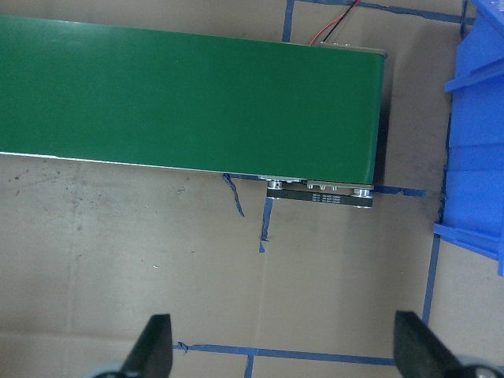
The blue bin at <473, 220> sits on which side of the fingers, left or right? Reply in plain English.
That's right.
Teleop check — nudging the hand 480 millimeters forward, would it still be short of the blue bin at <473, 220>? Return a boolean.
False
